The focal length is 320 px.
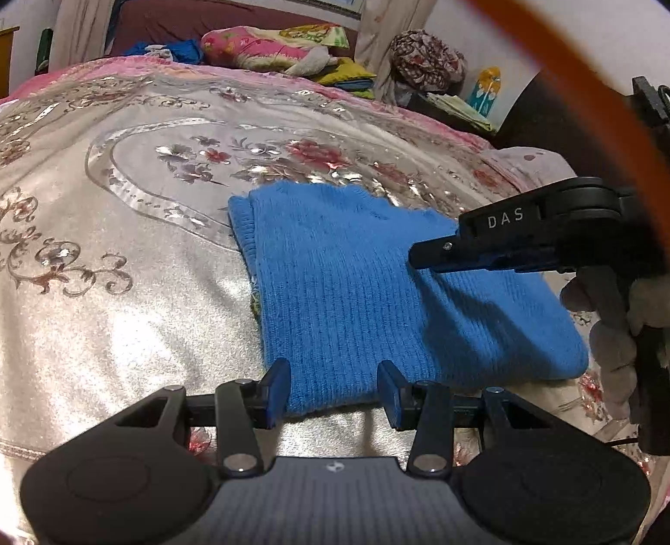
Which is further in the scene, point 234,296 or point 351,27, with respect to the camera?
point 351,27

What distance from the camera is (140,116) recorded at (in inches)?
14.64

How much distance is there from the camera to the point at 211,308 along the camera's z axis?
0.18m

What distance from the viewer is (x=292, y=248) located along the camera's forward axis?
212 mm

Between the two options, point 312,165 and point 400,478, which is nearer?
point 400,478

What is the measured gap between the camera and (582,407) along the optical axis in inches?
9.49

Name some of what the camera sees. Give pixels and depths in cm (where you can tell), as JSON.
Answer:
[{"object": "orange cable", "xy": [592, 99]}, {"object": "small blue knitted sweater", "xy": [375, 285], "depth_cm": 21.1}, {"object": "shiny floral bedspread", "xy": [115, 251], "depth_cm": 18.5}]

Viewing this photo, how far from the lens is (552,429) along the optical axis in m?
0.06

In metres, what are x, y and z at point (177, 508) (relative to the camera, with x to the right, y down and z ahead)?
(-0.028, 0.041, 0.040)

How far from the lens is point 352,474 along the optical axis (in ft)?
0.18

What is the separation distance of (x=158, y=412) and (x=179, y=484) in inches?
1.59

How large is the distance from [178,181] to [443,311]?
261mm

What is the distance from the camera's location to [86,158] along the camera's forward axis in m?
0.26

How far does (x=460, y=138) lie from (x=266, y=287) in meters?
1.21

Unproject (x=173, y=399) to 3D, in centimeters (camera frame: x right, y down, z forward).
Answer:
(-4.8, 3.7, 8.2)

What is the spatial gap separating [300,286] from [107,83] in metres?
0.78

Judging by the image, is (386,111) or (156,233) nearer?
(156,233)

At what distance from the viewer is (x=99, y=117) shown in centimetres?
34.8
